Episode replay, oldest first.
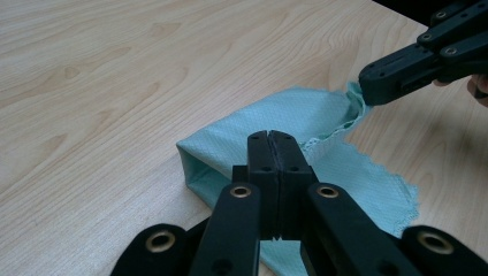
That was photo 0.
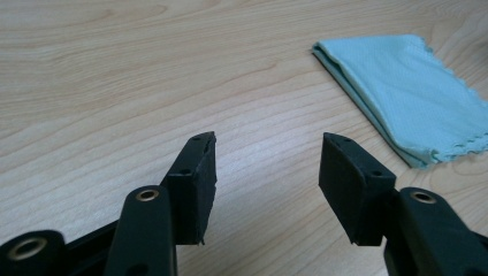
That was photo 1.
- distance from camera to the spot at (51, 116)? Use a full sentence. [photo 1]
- The estimated depth of the spot at (51, 116) from the camera is 0.128 m.
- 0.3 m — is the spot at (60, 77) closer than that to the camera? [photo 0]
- yes
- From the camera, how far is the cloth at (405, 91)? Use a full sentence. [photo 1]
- The cloth at (405, 91) has a depth from the camera of 0.202 m.
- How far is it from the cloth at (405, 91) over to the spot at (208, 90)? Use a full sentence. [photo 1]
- The 3D distance between the cloth at (405, 91) and the spot at (208, 90) comes to 0.159 m.
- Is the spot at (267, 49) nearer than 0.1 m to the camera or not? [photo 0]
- no
